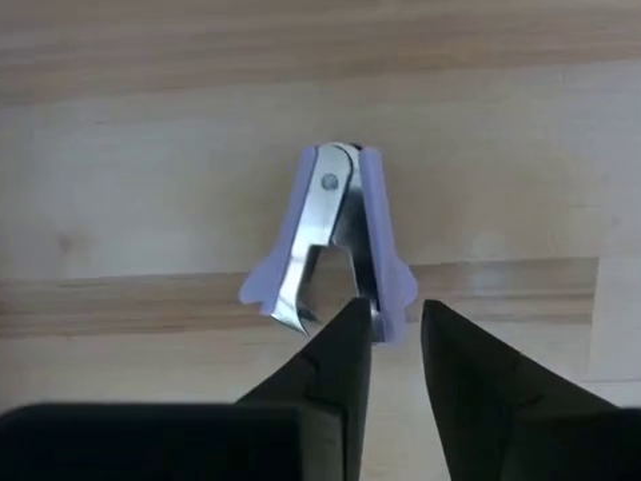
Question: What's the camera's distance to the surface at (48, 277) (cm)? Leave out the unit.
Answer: 14.2

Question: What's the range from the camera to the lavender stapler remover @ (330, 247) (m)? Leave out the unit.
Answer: 0.118

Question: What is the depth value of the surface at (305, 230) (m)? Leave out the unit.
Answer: 0.115

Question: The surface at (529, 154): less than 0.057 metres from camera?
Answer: no

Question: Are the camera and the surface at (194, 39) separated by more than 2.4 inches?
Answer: yes

